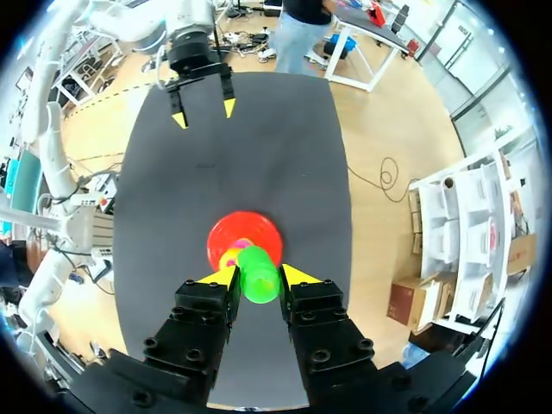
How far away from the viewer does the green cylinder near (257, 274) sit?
about 4.2 inches

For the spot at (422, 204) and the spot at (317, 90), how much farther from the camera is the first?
about 22.8 inches

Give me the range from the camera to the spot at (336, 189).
about 17.5 inches

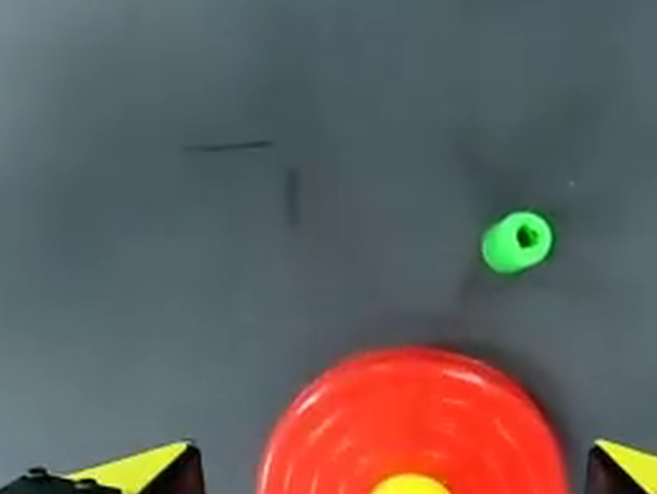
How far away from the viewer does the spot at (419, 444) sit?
about 10.0 inches

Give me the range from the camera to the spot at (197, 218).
about 12.1 inches

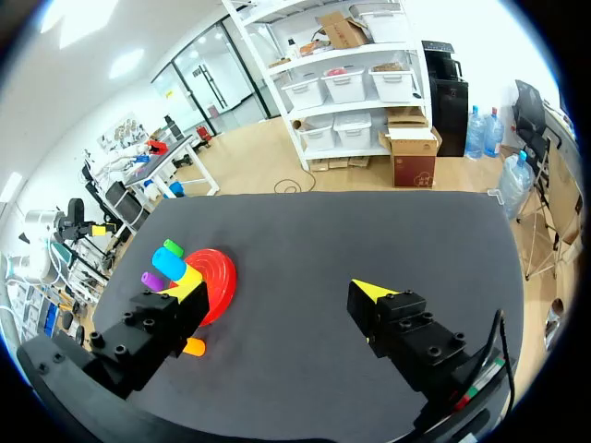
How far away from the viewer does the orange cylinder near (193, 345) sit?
about 9.7 inches

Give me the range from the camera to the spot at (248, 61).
about 115.8 inches

